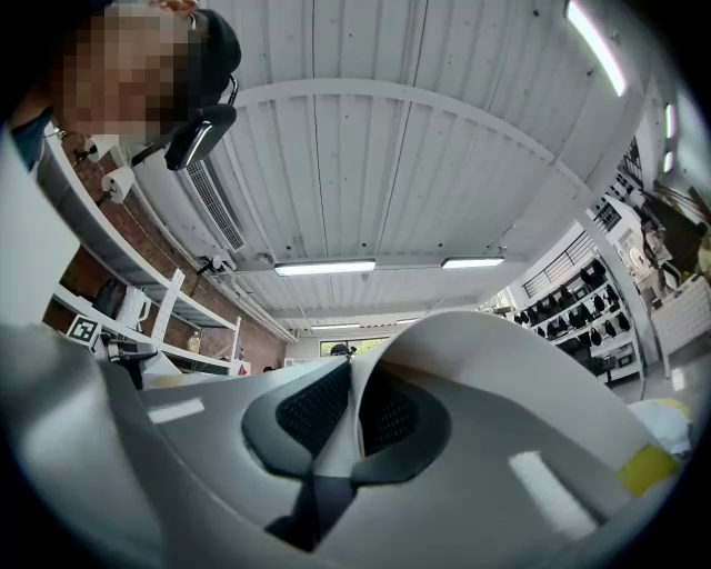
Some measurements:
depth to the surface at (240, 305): 257.6 cm
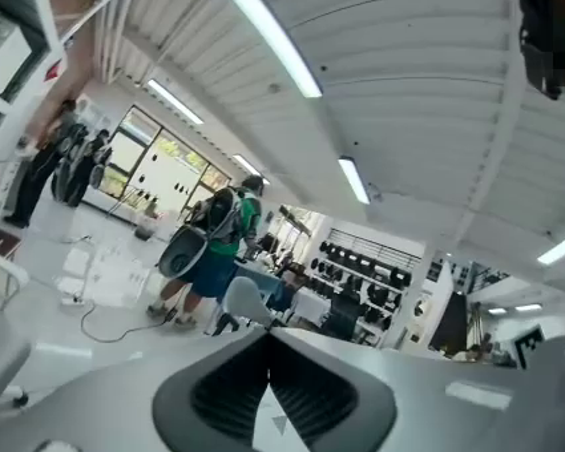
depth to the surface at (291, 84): 220.9 cm
